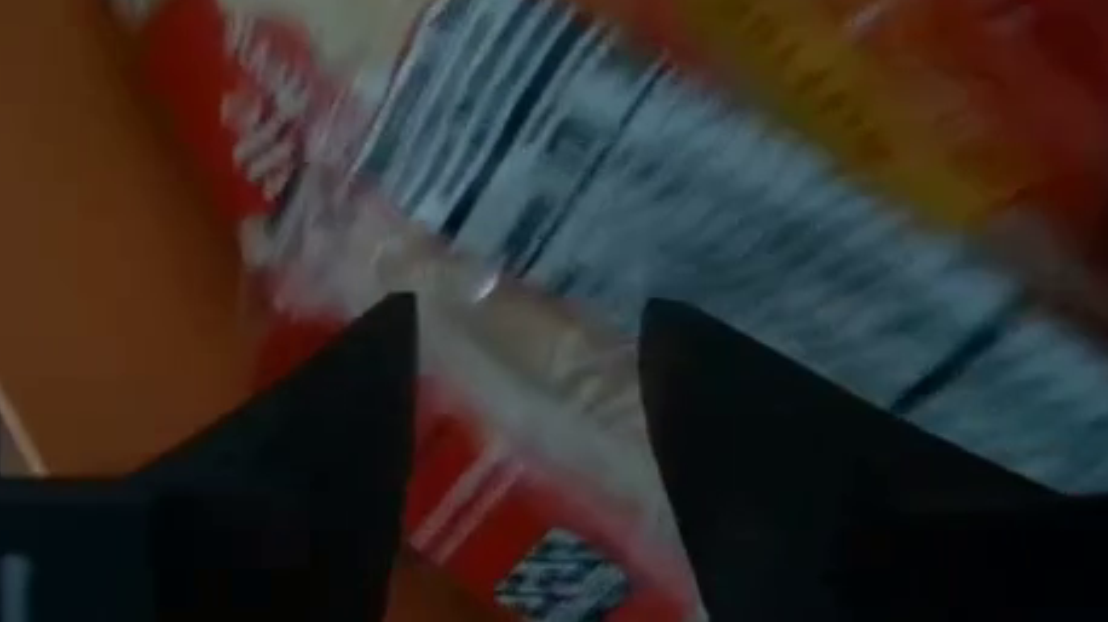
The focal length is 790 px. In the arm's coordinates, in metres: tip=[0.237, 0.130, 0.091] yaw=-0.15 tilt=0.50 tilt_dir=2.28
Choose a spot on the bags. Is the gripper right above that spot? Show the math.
Bags: at (661, 119)
Going straight down, the gripper lands at: (586, 308)
Gap right in the picture ≈ 0.013 m
Gap up in the picture ≈ 0.031 m
Picture right, in the arm's axes = (cos(yaw), sin(yaw)) = (cos(-0.15), sin(-0.15)) = (0.989, -0.149)
Picture up, in the arm's axes = (-sin(yaw), cos(yaw)) = (0.149, 0.989)
Move = gap right × picture right + gap up × picture up = 0.013 × (0.989, -0.149) + 0.031 × (0.149, 0.989) = (0.017, 0.029) m
Goal = tip + move = (0.237, 0.130) + (0.017, 0.029) = (0.254, 0.159) m
Length of the move = √(0.017² + 0.029²) = 0.034 m
Lined up (within 0.02 m)? 0.034 ≥ 0.02, so no
